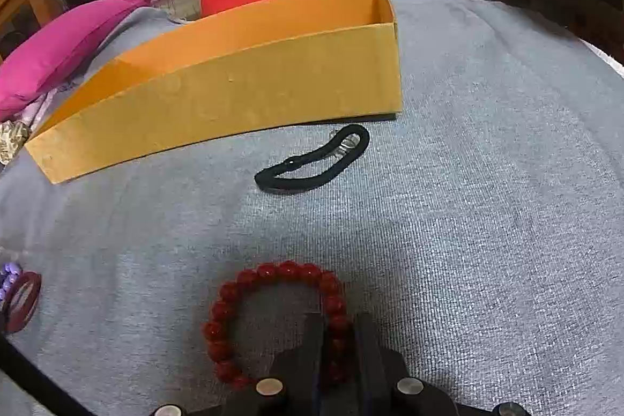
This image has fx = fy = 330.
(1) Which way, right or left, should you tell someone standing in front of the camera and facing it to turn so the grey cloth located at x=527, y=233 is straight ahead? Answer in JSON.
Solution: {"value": "left"}
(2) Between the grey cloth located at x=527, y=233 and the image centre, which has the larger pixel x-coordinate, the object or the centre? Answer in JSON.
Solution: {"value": "the object"}
